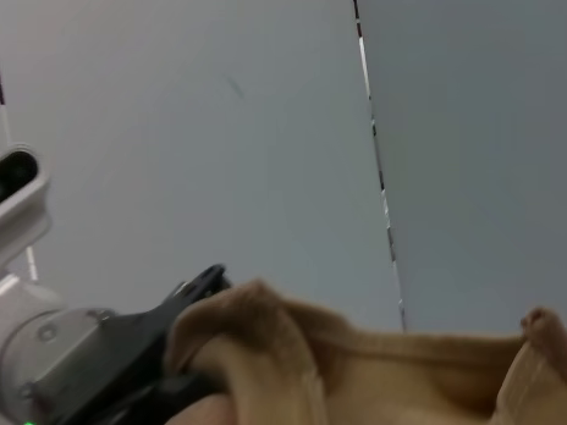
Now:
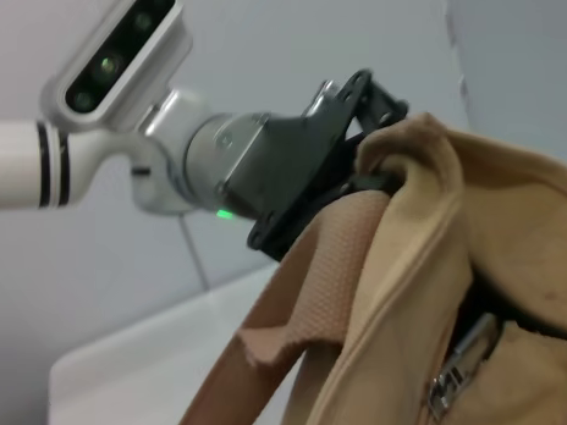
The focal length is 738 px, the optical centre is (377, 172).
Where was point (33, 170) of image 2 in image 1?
out of view
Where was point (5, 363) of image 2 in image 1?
out of view
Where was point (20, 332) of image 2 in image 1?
out of view
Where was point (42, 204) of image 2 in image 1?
out of view
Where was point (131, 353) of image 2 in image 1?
out of view
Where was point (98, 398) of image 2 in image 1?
out of view
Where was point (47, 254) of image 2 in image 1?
out of view
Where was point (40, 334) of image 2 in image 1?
out of view
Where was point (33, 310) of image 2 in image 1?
out of view
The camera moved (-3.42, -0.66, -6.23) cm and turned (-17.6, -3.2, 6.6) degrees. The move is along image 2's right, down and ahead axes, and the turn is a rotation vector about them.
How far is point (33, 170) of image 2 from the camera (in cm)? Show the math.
Same point in image 1: out of view, so can't triangulate
Estimated depth ≈ 47.5 cm
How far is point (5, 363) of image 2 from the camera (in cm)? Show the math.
Same point in image 1: out of view, so can't triangulate
Estimated depth ≈ 84.0 cm
